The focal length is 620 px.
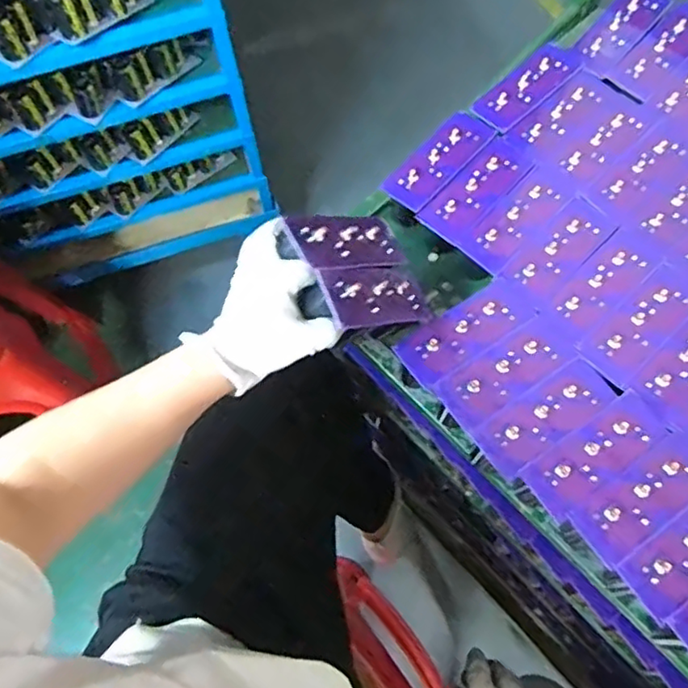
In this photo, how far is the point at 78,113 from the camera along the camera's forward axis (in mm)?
931

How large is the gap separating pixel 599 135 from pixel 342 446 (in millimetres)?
446

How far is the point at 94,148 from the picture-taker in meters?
1.01

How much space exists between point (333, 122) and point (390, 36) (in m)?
0.34

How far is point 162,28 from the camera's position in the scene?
84.8 centimetres

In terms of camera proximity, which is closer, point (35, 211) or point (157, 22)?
point (157, 22)

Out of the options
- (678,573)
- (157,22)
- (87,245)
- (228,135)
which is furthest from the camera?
(87,245)

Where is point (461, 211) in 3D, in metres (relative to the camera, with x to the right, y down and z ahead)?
(0.124, -0.140, 0.653)

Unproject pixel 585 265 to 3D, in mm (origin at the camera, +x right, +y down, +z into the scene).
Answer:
(244, -79, 623)

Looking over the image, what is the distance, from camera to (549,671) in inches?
38.34

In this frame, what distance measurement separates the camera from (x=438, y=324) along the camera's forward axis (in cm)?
59.9

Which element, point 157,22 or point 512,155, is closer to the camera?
point 512,155

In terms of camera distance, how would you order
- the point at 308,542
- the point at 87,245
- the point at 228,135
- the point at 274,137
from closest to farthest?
the point at 308,542 < the point at 228,135 < the point at 87,245 < the point at 274,137

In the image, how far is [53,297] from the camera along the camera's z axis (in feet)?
3.94

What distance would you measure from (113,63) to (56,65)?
0.301 feet

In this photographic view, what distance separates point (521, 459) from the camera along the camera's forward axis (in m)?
0.54

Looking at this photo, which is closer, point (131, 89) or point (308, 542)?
point (308, 542)

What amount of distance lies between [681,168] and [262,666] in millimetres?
631

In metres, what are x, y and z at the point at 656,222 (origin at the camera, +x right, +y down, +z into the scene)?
(0.324, -0.126, 0.638)

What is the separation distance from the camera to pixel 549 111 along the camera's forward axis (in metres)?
0.69

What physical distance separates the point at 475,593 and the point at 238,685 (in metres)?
0.89

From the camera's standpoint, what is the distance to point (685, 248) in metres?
0.62

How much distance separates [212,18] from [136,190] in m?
0.39
